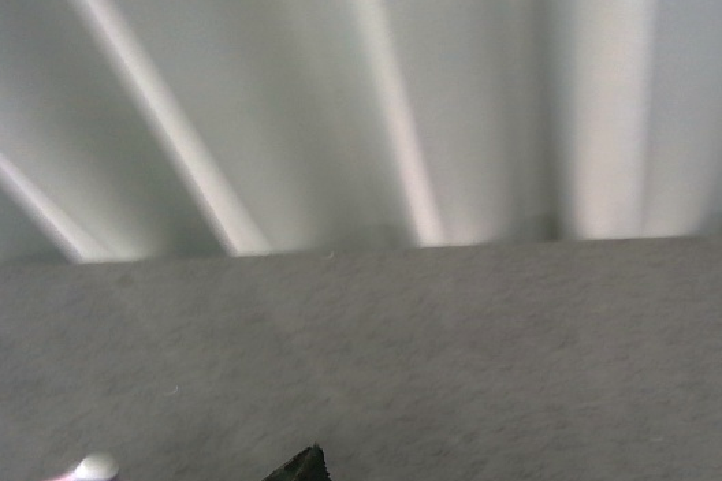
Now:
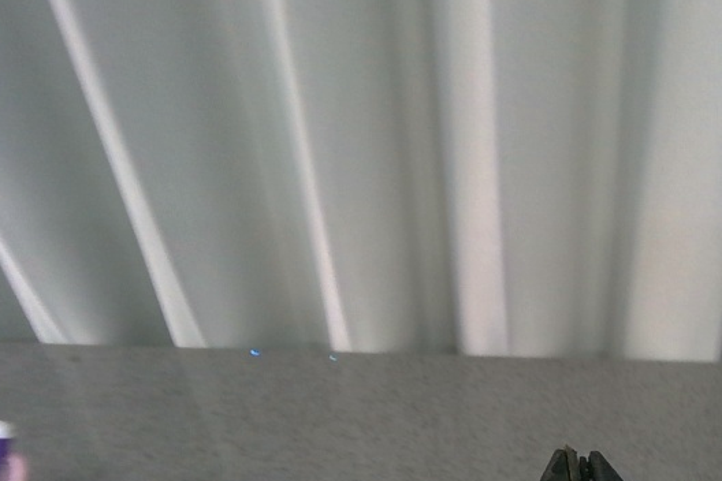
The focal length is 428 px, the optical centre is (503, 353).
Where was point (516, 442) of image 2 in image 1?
[675, 361]
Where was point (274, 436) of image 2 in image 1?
[388, 367]
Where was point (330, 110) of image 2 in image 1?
out of view
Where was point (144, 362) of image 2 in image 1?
[207, 280]
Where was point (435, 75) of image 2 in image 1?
out of view
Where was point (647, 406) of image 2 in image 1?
out of view
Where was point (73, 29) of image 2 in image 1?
out of view
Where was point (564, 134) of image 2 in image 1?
out of view
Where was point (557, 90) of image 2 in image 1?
out of view
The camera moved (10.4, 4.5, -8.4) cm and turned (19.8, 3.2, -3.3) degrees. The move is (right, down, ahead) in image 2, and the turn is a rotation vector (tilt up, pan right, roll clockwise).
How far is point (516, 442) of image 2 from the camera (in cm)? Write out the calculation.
Same point in image 1: (675, 361)
Lens distortion: small
Corrected for the turn = (675, 361) rotated by (-19.8, -3.2, 3.3) degrees = (654, 524)
Shift in x = 654 - 516 = 138 px
Pixels from centre = 654 - 503 = 151 px
Depth = (focal length · move right - pixels from centre · move ahead) / shift = (428 · 10.4 - 151 · (-8.4)) / 138 = (4451.2 - (-1268.4)) / 138 = 5719.6 / 138 = 41.4 cm
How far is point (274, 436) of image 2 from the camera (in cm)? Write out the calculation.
Same point in image 1: (388, 367)
Lens distortion: small
Corrected for the turn = (388, 367) rotated by (-19.8, -3.2, 3.3) degrees = (347, 516)
Shift in y = 516 - 436 = 80 px
Pixels from centre = 516 - 353 = 163 px
Depth = (focal length · move down - pixels from centre · move ahead) / shift = (428 · 4.5 - 163 · (-8.4)) / 80 = (1926 - (-1369.2)) / 80 = 3295.2 / 80 = 41.2 cm
